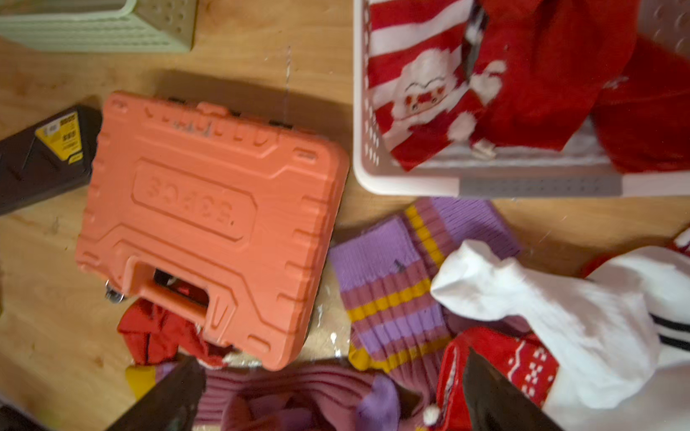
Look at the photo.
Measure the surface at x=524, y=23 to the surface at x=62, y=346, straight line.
62 cm
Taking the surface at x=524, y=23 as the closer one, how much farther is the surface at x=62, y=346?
19 cm
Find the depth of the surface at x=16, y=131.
40 cm
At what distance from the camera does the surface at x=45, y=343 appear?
38 cm
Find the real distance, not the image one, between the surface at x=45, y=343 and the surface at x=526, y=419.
58 cm
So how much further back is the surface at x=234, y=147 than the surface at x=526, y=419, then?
17 cm
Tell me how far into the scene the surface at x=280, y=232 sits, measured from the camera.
23 cm
